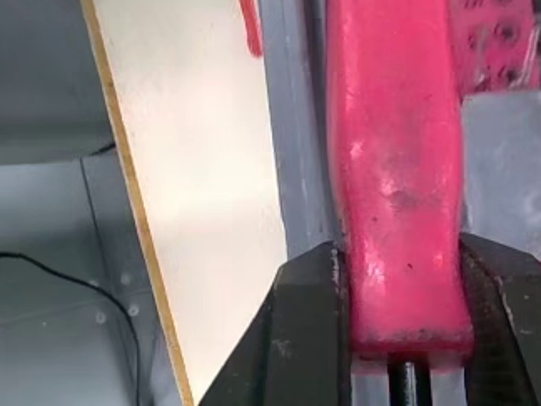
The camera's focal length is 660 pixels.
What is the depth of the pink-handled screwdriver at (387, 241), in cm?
9.0
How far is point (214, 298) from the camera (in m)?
0.141
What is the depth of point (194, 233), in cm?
14.1
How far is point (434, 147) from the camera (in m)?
0.092
